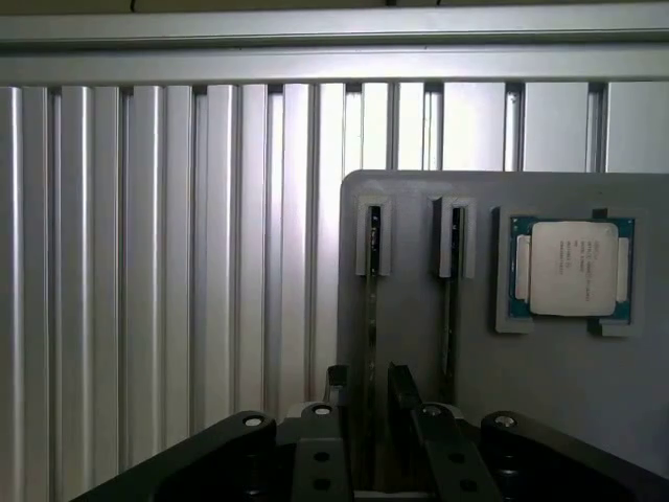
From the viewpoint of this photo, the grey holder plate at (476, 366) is 19.9 cm away.
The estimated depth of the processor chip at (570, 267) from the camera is 18.0 cm.
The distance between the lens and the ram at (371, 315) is 19.0 cm.
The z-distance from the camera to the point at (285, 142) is 21.2 cm.
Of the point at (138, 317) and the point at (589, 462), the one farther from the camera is the point at (138, 317).
